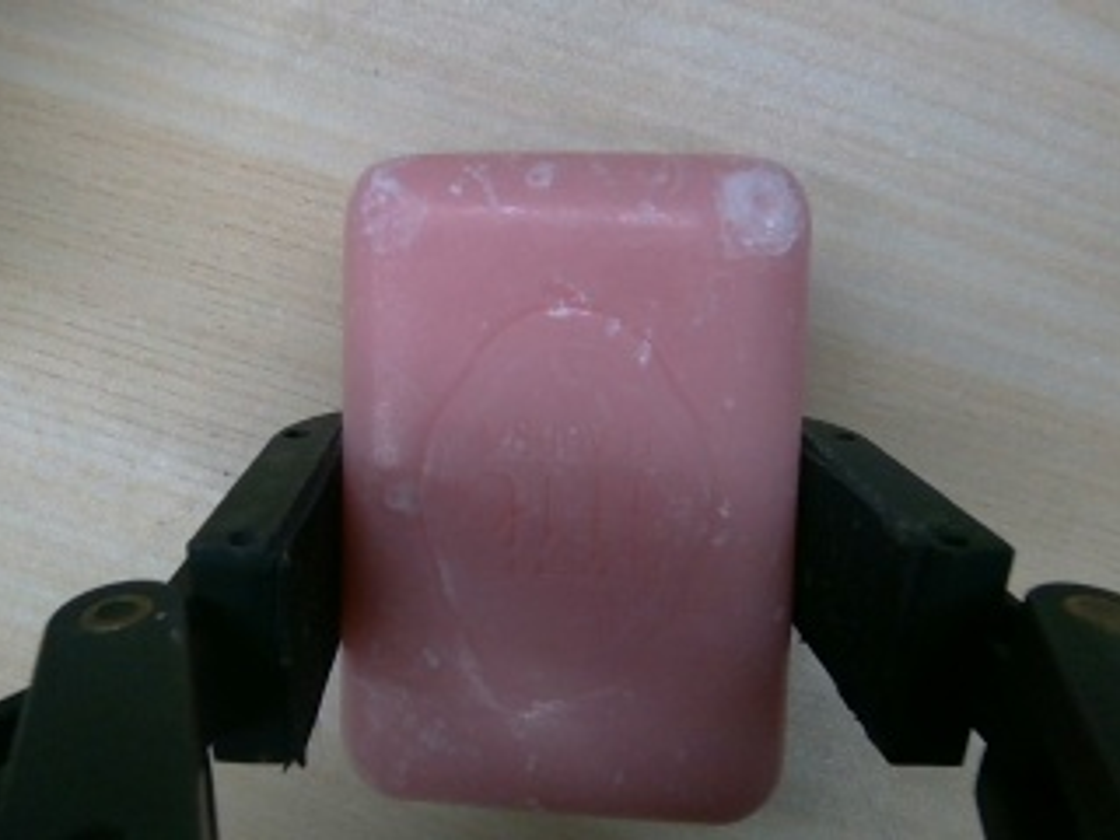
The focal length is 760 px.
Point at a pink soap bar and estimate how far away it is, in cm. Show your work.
Position in the image: (575, 285)
Edge pixels: (344, 482), (792, 489)
Span in pixels = sqrt((792 - 344)**2 + (489 - 482)**2) = 448 px
Real span ~ 4.8 cm
Depth = focal length * real span / span in pixels = 760 * 4.8 / 448 = 8.1 cm
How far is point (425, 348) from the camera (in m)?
0.08
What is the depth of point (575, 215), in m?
0.08
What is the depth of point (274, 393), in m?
0.12
